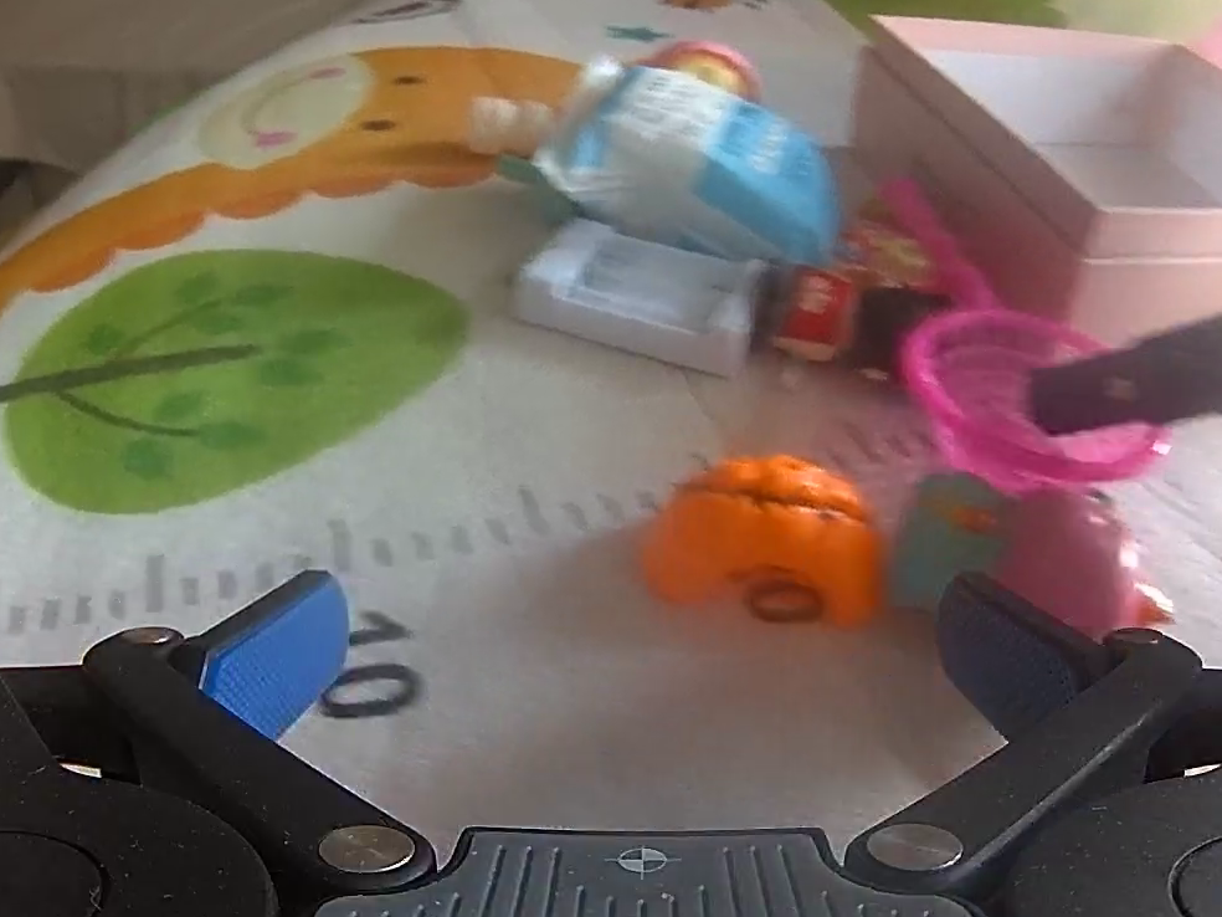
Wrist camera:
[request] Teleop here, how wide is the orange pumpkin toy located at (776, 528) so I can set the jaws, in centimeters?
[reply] 5.4 cm
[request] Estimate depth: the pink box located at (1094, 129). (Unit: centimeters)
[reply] 45.8 cm
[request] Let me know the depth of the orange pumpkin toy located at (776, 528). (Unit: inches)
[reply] 8.0 in
